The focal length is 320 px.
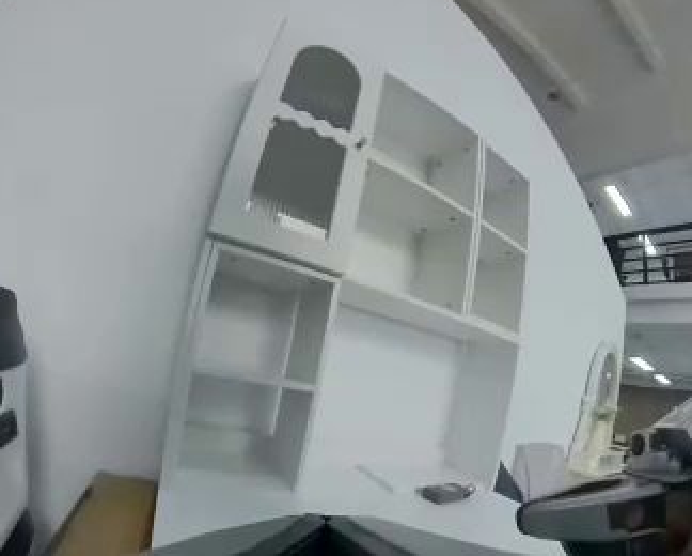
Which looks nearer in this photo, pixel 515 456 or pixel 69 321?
pixel 69 321

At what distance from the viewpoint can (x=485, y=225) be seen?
100.5cm

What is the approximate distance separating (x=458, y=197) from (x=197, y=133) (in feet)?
2.704

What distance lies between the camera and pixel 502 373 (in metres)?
1.027

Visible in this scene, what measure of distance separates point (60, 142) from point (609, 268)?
313.2 centimetres

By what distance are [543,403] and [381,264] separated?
120.6 cm

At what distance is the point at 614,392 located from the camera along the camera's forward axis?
1.948 meters

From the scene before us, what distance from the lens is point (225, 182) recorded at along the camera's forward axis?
629 mm

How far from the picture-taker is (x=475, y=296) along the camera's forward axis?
1.228 meters

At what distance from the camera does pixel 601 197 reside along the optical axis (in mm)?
4576

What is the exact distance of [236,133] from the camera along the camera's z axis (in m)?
0.920

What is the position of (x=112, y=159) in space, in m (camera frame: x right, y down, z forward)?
(-0.613, -0.349, 0.752)

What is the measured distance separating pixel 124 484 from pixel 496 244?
131.9 centimetres

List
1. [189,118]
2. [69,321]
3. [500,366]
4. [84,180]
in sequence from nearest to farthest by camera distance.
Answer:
[69,321]
[84,180]
[189,118]
[500,366]

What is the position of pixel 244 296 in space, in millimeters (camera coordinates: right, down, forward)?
(-275, 44, 851)

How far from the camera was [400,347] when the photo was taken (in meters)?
1.073

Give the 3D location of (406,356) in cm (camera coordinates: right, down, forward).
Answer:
(21.4, 26.5, 108.1)

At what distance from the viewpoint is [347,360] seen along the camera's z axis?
97.0 cm

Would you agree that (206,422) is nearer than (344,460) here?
Yes

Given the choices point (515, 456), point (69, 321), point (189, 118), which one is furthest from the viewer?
point (515, 456)

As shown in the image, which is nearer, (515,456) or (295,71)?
(295,71)

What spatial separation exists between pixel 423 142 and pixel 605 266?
75.32 inches

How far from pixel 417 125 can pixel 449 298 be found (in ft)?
1.964
